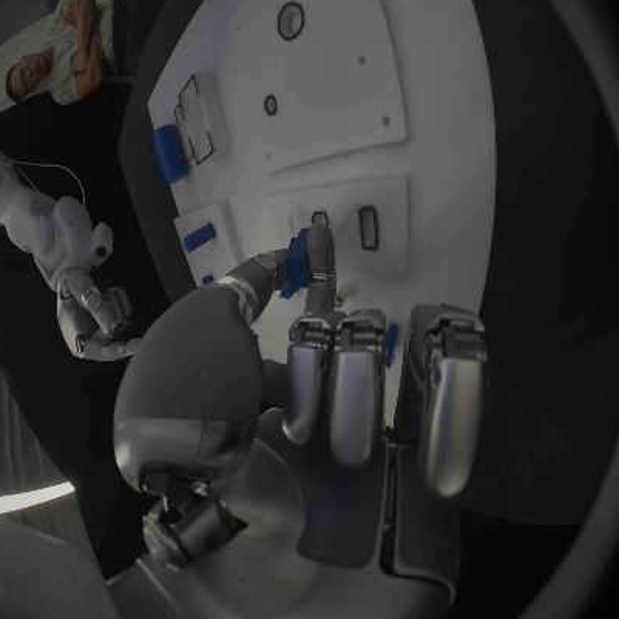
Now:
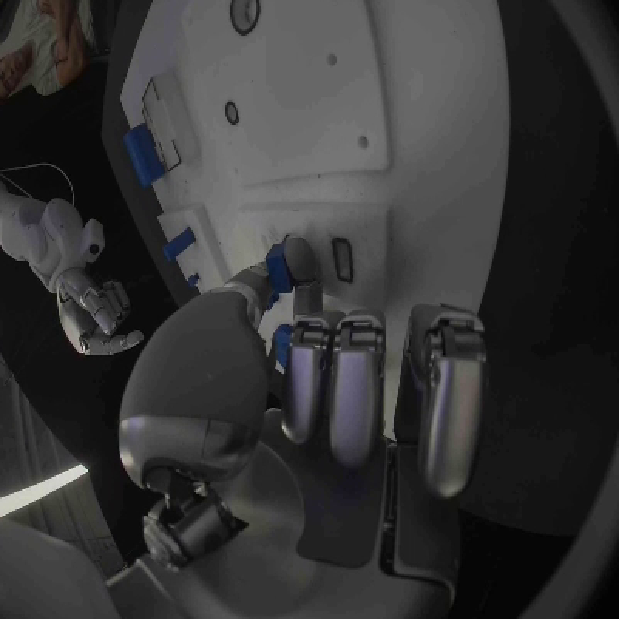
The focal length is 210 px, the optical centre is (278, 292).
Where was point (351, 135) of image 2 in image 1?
[375, 115]
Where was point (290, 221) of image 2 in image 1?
[319, 198]
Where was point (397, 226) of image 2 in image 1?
[414, 192]
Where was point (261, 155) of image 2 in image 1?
[296, 139]
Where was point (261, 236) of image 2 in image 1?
[288, 219]
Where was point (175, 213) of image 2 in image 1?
[194, 213]
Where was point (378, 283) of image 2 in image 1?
[401, 245]
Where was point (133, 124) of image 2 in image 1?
[159, 125]
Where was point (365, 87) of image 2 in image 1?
[386, 79]
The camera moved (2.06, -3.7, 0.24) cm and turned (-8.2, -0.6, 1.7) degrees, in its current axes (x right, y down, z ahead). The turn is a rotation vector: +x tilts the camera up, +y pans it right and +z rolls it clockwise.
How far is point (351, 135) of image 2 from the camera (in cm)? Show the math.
Same point in image 1: (375, 115)
Lens distortion: too large to triangulate
Depth by eye ≈ 7.6 cm
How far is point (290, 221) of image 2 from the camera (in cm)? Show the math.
Same point in image 1: (319, 198)
Lens distortion: too large to triangulate
Depth by eye ≈ 12.6 cm
